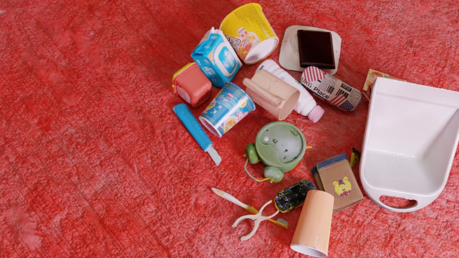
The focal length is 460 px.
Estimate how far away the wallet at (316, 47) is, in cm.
122.9
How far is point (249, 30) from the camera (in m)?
1.16
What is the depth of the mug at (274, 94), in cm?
108.0
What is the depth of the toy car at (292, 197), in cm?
102.7
